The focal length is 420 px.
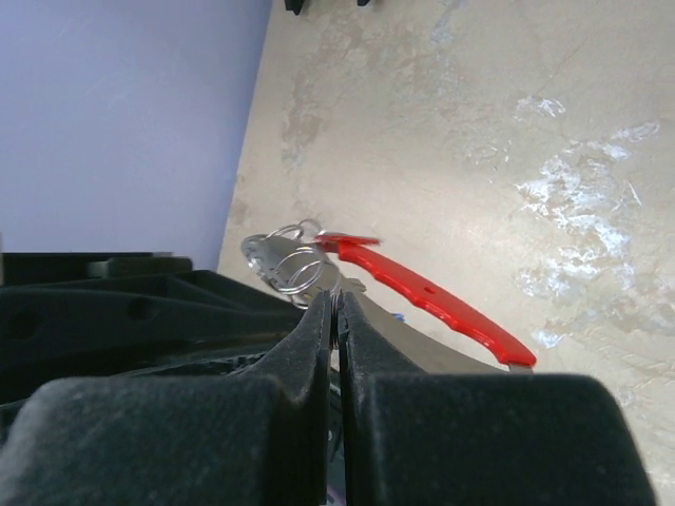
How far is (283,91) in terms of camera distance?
0.647 metres

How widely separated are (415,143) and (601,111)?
18.8 centimetres

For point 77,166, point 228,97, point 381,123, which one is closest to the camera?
point 381,123

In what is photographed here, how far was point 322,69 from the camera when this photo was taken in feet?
1.931

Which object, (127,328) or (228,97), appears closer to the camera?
(127,328)

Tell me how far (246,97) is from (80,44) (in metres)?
0.251

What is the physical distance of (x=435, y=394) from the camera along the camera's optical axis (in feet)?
0.111

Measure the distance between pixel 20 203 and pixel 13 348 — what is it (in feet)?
1.768

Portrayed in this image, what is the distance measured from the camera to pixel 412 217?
18.70 inches

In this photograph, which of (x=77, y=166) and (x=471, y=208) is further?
(x=77, y=166)

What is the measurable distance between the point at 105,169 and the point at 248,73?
283 mm

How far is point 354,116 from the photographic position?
54.3 cm

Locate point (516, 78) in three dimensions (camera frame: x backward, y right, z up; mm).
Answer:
(-403, 169, 177)

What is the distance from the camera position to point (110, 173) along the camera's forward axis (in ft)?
1.952

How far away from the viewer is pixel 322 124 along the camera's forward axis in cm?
58.3

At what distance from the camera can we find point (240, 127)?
72.0 centimetres

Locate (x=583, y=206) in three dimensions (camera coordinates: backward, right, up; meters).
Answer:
(-0.357, 0.208, 0.046)
